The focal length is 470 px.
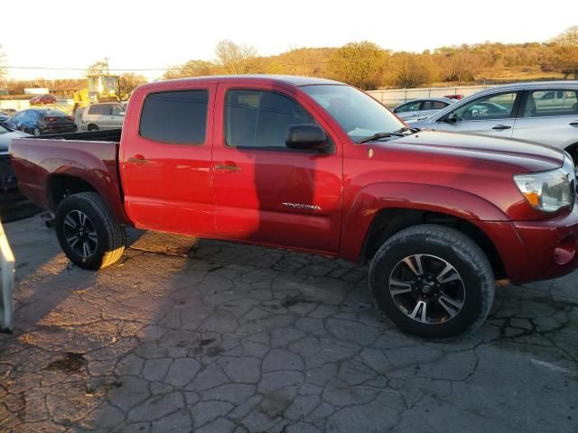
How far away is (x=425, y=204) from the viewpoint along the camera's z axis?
3102 mm

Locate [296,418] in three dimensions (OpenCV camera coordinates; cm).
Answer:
(4, 110, 257)

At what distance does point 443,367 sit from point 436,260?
2.30 feet

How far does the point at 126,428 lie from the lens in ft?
8.33

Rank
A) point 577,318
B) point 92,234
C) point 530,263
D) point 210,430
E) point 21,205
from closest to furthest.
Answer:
point 210,430
point 530,263
point 577,318
point 92,234
point 21,205

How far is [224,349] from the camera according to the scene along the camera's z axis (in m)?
3.29

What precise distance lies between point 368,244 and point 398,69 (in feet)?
187

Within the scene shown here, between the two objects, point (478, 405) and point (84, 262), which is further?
point (84, 262)

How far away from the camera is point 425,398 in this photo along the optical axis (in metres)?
2.70

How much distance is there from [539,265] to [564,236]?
0.24m

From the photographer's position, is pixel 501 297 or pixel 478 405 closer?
pixel 478 405

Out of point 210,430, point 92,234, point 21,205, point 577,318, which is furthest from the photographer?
point 21,205

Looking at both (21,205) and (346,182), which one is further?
(21,205)

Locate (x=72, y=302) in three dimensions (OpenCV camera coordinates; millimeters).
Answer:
(-1921, 766, 4164)

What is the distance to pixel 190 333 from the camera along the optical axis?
11.6 feet

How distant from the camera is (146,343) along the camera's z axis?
3.40m

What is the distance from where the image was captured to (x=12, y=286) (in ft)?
10.4

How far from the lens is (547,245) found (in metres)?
2.94

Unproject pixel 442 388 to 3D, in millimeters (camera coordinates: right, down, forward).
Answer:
(910, 1023, 2789)

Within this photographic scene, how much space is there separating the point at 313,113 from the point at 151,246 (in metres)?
2.98

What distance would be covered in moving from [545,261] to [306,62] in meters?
77.6

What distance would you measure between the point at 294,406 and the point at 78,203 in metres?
3.23

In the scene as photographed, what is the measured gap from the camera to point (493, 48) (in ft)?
257
